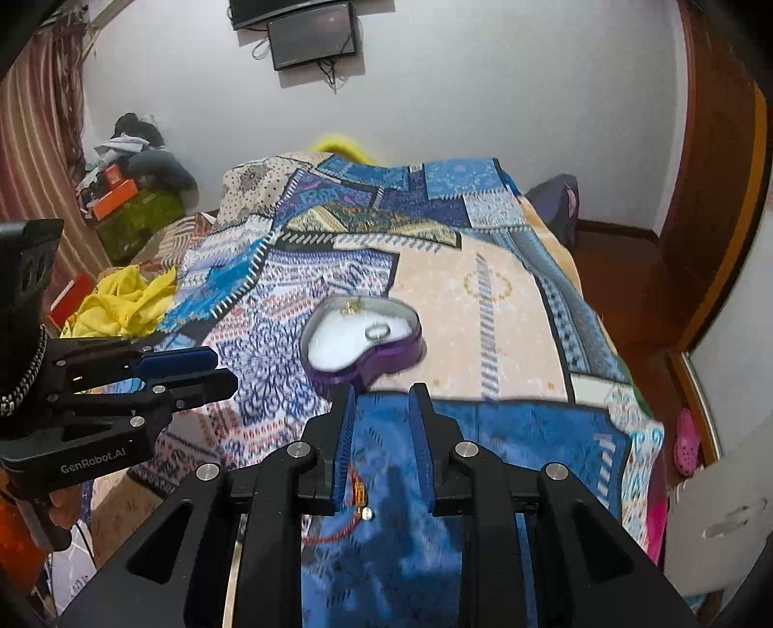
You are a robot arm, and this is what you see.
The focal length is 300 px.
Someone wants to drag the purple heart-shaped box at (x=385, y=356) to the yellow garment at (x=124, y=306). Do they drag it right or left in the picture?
left
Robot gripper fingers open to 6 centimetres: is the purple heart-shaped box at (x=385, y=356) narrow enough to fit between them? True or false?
False
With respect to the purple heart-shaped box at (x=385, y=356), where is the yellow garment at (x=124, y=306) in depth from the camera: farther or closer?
farther
